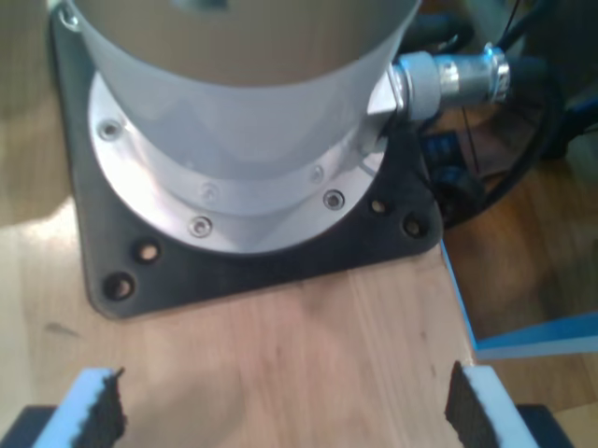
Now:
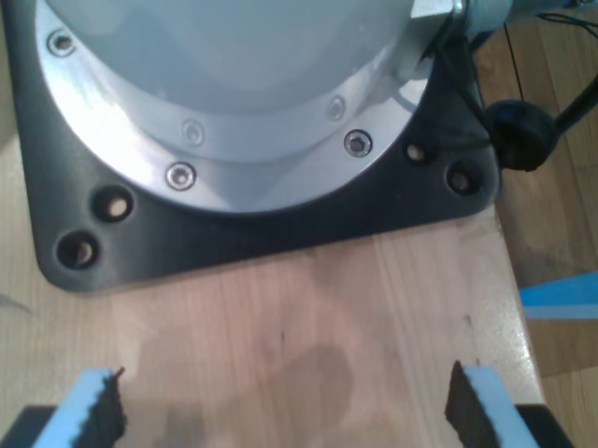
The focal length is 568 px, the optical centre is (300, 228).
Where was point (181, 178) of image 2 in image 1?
[201, 228]
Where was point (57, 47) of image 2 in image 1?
[106, 133]
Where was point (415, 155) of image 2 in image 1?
[378, 208]
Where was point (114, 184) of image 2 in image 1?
[147, 235]
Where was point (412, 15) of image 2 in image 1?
[368, 111]
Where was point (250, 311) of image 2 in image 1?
[253, 332]
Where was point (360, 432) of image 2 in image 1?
[341, 427]
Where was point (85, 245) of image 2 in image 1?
[123, 282]
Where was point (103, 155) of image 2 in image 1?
[140, 212]
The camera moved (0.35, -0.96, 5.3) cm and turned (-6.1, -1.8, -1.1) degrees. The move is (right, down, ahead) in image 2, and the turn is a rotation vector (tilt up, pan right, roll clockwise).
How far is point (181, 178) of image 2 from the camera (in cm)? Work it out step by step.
Match in image 1: (201, 228)
Lens distortion: small
Corrected for the turn = (201, 228) rotated by (6.1, 1.8, 1.1) degrees = (219, 166)
Parallax in x = 219 − 181 = 38 px
Pixels from centre = 219 − 300 = -81 px
Depth = (focal length × move right − pixels from centre × move ahead) / parallax = (568 × 0.35 − (-81) × 5.3) / 38 = (198.8 − (-429.3)) / 38 = 628.1 / 38 = 16.5 cm
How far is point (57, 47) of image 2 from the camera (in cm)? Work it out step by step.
Match in image 1: (106, 133)
Lens distortion: small
Corrected for the turn = (106, 133) rotated by (6.1, 1.8, 1.1) degrees = (124, 67)
Parallax in x = 124 − 57 = 67 px
Pixels from centre = 124 − 300 = -176 px
Depth = (focal length × move right − pixels from centre × move ahead) / parallax = (568 × 0.35 − (-176) × 5.3) / 67 = (198.8 − (-932.8)) / 67 = 1131.6 / 67 = 16.9 cm
